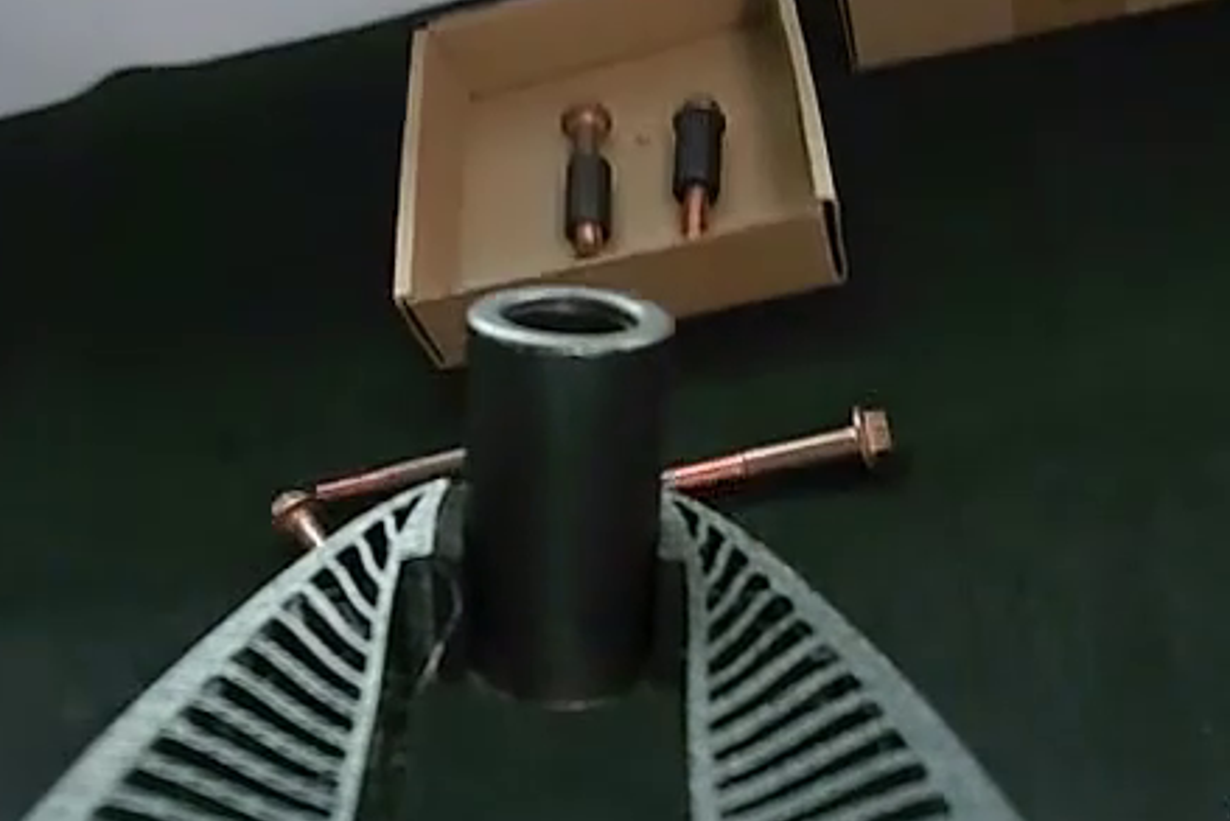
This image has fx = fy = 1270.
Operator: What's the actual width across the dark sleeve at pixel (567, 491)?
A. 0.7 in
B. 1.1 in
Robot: A
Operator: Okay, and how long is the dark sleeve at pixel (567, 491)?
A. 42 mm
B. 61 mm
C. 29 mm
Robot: A
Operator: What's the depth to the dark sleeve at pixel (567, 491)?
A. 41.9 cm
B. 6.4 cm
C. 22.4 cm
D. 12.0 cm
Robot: D
